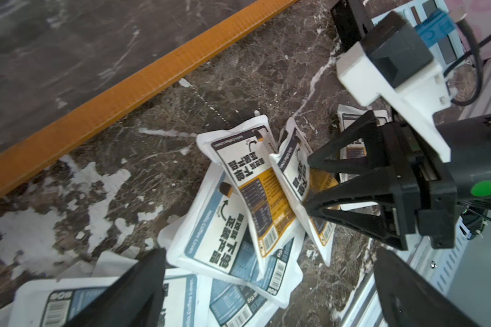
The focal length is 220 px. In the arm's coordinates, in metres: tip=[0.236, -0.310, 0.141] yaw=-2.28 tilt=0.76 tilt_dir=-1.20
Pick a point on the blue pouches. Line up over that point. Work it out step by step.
Blue pouches: pixel (212, 230)
Spot straight below the gripper: (227, 227)
Gap right in the picture ≈ -0.011 m
Gap up in the picture ≈ -0.001 m
Picture right, in the arm's axes = (cos(yaw), sin(yaw)) = (cos(-2.28), sin(-2.28)) = (-0.651, -0.759)
Picture up, in the arm's axes = (-sin(yaw), cos(yaw)) = (0.759, -0.651)
Move = gap right * picture right + gap up * picture up = -0.011 * (-0.651, -0.759) + (-0.001) * (0.759, -0.651) = (0.006, 0.009) m
Target = tip + move = (0.236, -0.310) + (0.006, 0.009) = (0.242, -0.301) m
Length of the move = sqrt(0.006^2 + 0.009^2) = 0.011 m
Lined up already (within 0.02 m)? 0.011 < 0.02, so yes
